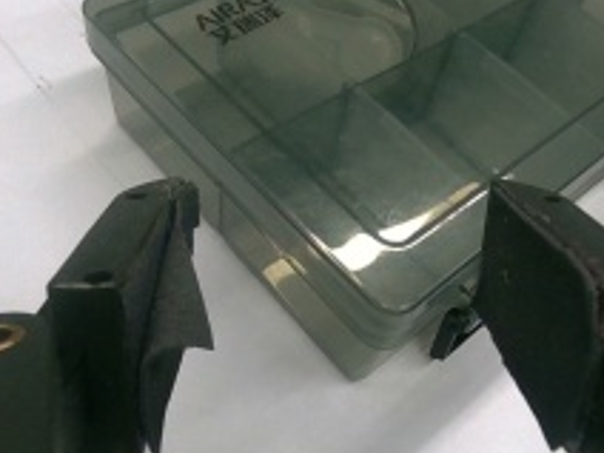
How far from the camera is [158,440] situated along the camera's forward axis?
0.286 feet

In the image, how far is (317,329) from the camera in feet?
0.579

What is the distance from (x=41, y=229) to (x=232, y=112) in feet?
0.241

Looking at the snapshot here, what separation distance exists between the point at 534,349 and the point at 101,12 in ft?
0.501

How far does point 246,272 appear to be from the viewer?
0.638ft

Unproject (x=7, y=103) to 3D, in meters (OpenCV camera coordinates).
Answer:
(-0.103, -0.043, 0.220)

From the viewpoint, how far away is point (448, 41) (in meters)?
0.208

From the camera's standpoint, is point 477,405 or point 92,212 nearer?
point 477,405

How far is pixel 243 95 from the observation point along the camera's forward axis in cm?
17.6

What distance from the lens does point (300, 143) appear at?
17.0cm

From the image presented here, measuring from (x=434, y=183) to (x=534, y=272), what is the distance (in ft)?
0.255

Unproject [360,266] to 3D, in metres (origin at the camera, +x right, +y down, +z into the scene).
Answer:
(0.014, 0.010, 0.149)

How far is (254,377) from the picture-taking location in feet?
0.574

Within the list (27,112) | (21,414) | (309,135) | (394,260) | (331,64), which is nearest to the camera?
(21,414)

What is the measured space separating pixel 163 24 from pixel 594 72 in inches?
5.49

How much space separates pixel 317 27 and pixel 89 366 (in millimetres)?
151

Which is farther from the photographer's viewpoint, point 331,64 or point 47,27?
point 47,27

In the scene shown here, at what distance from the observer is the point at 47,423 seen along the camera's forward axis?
61mm

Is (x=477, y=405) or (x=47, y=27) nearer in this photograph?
(x=477, y=405)

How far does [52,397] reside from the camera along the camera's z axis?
64 millimetres

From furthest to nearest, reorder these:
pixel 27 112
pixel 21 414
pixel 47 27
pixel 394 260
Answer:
1. pixel 47 27
2. pixel 27 112
3. pixel 394 260
4. pixel 21 414

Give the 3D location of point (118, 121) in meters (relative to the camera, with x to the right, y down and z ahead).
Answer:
(-0.064, -0.036, 0.219)

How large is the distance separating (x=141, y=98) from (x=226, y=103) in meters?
0.028
